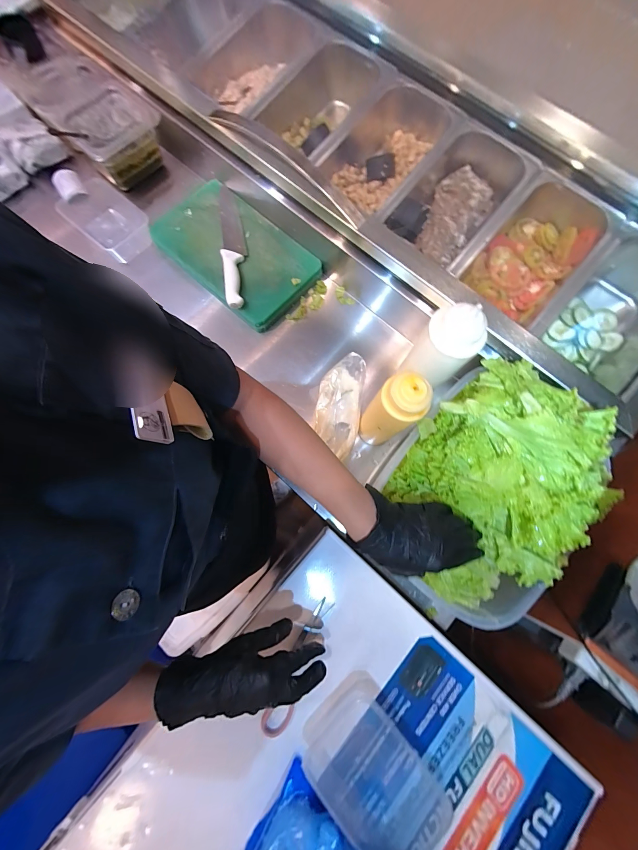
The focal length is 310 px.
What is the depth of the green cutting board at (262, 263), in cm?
65.4
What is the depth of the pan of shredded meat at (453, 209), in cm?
61.1
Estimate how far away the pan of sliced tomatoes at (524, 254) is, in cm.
57.7
